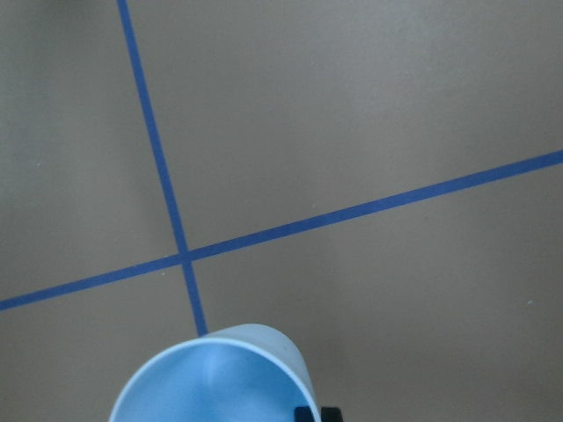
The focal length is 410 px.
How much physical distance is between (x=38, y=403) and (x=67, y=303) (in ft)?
0.345

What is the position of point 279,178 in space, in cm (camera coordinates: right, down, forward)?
(-0.2, -2.8, 36.5)

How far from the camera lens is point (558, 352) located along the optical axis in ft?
1.030

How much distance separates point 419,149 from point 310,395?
0.773 ft

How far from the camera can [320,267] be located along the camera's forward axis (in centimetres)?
35.4

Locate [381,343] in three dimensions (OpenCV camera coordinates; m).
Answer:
(0.084, 0.112, 0.341)

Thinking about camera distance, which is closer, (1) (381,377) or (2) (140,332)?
(1) (381,377)

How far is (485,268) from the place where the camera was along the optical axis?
0.328m

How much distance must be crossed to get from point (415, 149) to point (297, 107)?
0.358ft

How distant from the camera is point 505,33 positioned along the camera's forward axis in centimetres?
33.3

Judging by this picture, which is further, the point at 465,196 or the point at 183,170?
the point at 183,170

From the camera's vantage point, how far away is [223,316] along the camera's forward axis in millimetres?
369

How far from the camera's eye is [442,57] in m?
0.342

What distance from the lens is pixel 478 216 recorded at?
331 millimetres

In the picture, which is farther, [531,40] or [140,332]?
[140,332]

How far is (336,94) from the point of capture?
0.358m

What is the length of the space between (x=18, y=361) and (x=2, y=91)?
0.282m

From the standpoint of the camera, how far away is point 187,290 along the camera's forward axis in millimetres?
377

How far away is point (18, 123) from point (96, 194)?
0.122m

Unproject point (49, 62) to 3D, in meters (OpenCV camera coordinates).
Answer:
(-0.240, -0.152, 0.419)

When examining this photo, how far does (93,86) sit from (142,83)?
2.11 inches
